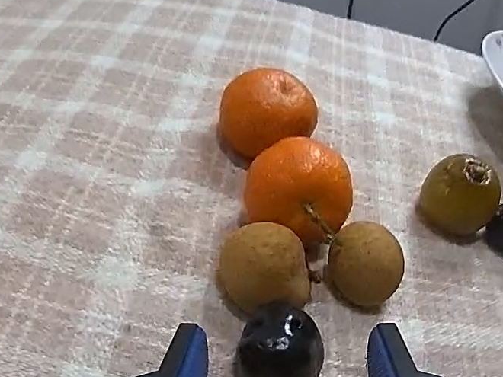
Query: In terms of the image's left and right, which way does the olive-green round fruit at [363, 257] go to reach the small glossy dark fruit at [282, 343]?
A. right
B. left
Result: B
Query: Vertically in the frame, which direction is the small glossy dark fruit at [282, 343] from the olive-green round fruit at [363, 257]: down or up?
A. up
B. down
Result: B
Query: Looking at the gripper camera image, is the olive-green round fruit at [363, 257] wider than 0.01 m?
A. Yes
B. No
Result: A
